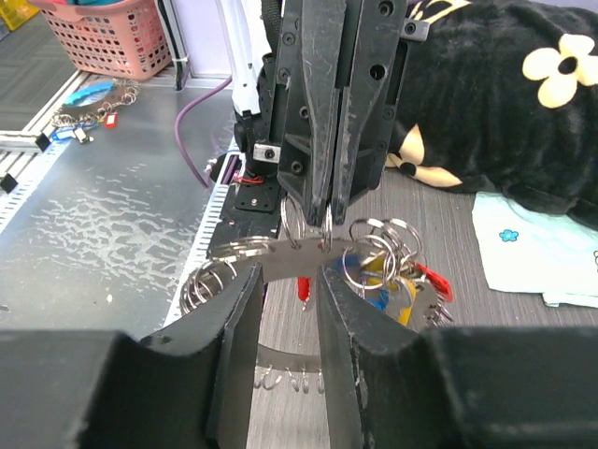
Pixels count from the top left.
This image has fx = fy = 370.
Of the point at <283, 416> and the point at <473, 153>, which one is farther from the camera?
Answer: The point at <473, 153>
Which of these two is further from the camera: the point at <68, 41>, the point at <80, 290>?
Answer: The point at <68, 41>
please estimate depth for the point at <247, 40>
Answer: 471 mm
Say the depth of the point at <163, 216>.
Answer: 618 mm
What depth would a depth sensor at the camera report for the point at <39, 230>?
Answer: 610 mm
Determine the distance from the point at <247, 40> to the point at <473, 153>.
Answer: 375 mm
Find the real distance, not the image one, between the point at <163, 216> and the point at <39, 230>.
Answer: 207 mm
